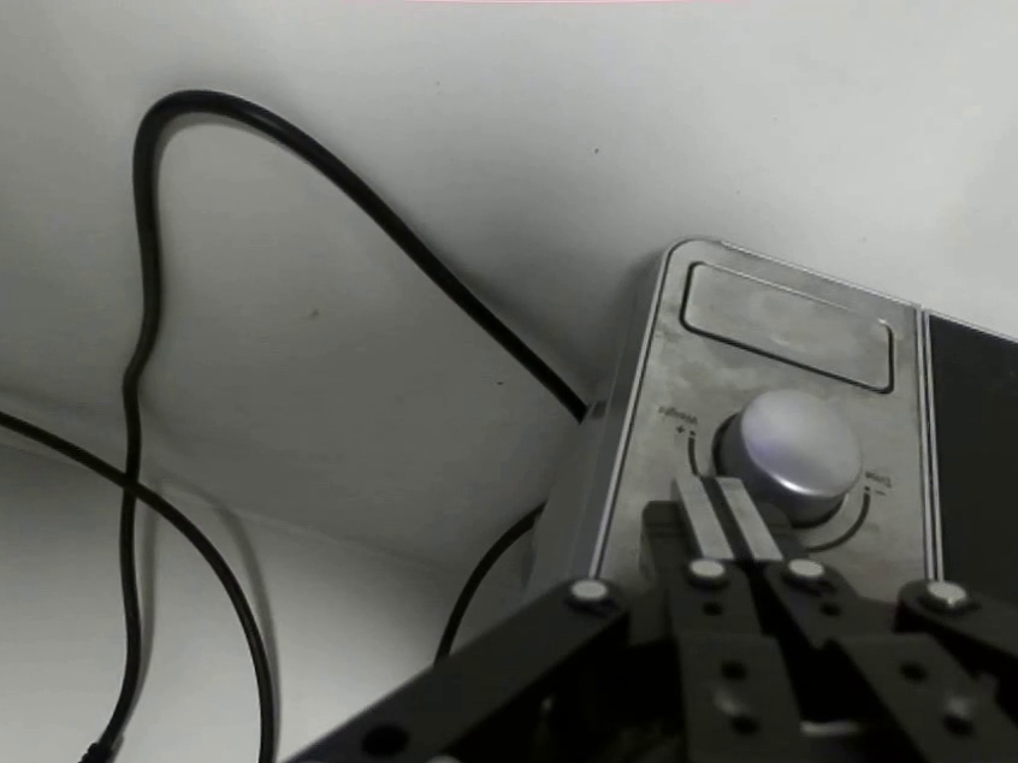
Q1. Is a small leftward camera yaw a good way to centre the rectangular button at 743,311?
A1. no

Q2. If you spun the picture half a turn, which of the knob or the rectangular button at 743,311 would sit lower in the frame?
A2. the rectangular button

Q3. Scanning the photo from top to bottom, which of the rectangular button at 743,311 or the knob would you reach last?
A3. the knob

